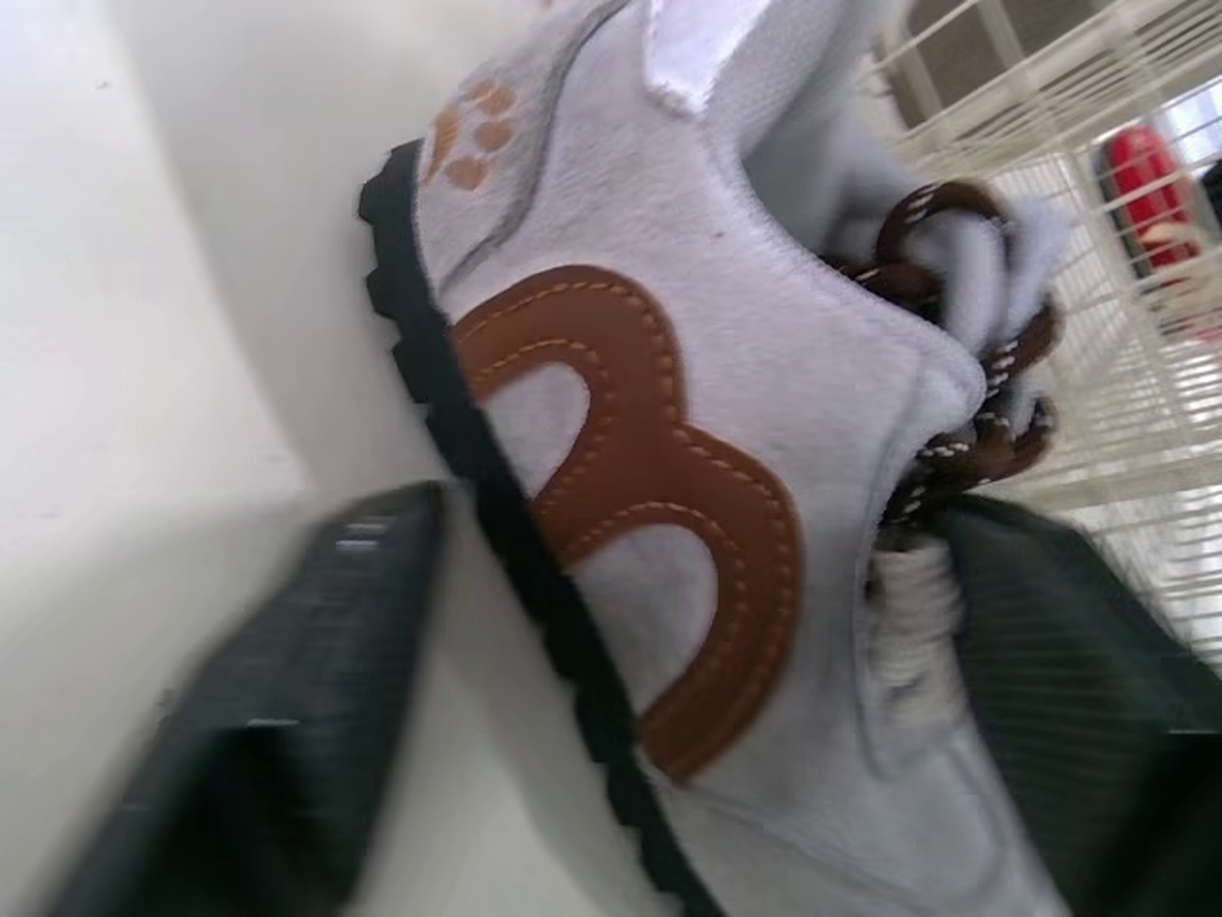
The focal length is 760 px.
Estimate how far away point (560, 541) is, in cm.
10.2
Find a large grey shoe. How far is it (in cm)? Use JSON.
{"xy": [711, 415], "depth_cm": 8.8}
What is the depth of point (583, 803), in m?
0.105
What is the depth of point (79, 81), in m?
0.095
